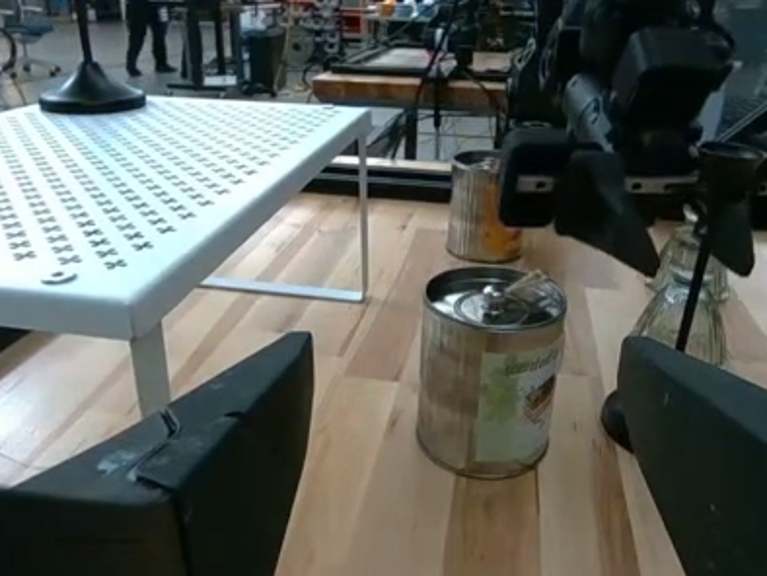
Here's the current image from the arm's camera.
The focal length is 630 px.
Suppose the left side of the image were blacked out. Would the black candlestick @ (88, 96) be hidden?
yes
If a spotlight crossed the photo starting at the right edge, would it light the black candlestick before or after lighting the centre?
after
